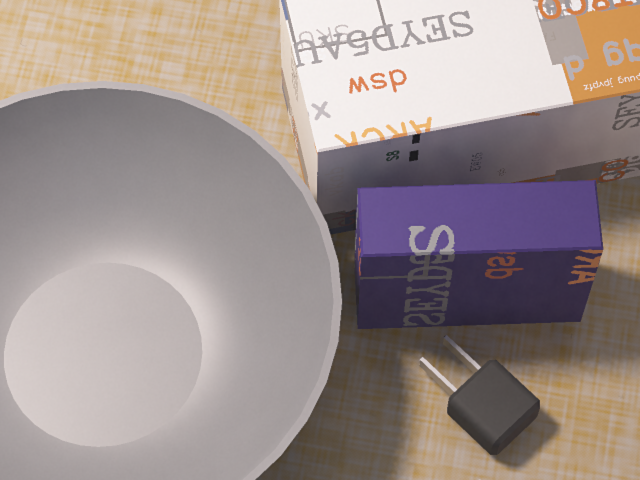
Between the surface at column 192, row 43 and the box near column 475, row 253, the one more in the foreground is the box near column 475, row 253.
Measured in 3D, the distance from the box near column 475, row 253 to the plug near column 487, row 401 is 62mm.
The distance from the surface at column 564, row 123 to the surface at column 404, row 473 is 141mm.
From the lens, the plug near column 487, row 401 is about 717mm away.
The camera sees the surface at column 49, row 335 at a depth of 741mm.
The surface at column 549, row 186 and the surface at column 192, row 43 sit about 179mm from each other.
